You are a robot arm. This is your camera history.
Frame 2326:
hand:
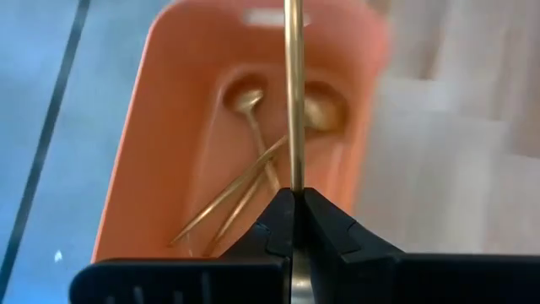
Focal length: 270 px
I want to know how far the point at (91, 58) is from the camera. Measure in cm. 139.3cm
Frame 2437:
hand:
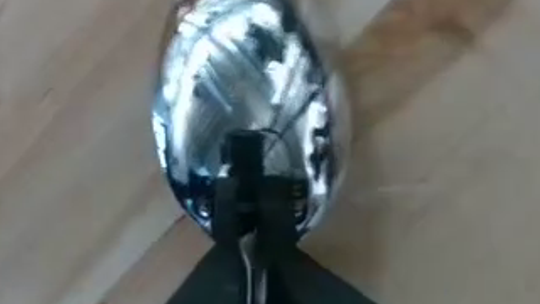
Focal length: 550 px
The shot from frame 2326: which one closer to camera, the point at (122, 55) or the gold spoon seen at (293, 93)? the gold spoon seen at (293, 93)
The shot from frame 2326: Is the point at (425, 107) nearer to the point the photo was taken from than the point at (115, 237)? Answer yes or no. no
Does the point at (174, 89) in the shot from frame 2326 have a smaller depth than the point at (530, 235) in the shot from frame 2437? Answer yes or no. no
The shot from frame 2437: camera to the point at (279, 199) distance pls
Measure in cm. 8.8cm
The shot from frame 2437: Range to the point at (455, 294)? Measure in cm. 10.6cm
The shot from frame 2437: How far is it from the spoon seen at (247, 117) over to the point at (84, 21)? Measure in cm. 3.9cm
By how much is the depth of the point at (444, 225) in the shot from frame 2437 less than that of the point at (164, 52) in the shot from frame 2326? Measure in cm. 7.2cm
